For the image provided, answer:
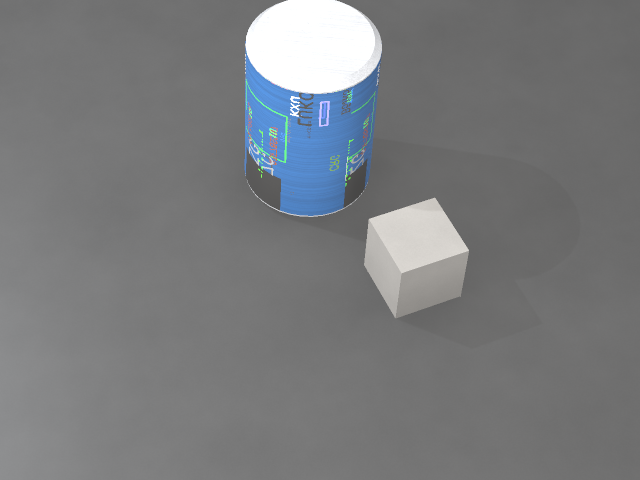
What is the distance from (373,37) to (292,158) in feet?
0.26

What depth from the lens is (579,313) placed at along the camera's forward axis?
0.87m

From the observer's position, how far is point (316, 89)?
0.82 metres

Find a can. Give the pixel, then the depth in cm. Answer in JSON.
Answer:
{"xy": [310, 105], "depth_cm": 82.7}

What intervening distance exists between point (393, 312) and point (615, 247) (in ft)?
0.46

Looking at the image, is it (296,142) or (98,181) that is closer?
(296,142)

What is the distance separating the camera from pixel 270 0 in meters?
1.02

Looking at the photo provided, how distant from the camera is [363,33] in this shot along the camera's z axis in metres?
0.84

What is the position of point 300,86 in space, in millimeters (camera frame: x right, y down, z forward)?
(-10, -81, 820)

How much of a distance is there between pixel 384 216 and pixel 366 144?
4.9 centimetres

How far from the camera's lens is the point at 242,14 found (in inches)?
39.75

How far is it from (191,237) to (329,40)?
14.2cm

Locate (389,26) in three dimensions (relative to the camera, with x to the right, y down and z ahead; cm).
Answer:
(4.5, -13.8, 100.8)

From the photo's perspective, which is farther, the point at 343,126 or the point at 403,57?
the point at 403,57

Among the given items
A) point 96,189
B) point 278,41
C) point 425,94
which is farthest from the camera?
point 425,94

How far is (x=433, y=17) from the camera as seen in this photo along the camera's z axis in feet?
3.33

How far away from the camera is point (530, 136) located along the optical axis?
37.47 inches

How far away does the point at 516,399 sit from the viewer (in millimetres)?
830
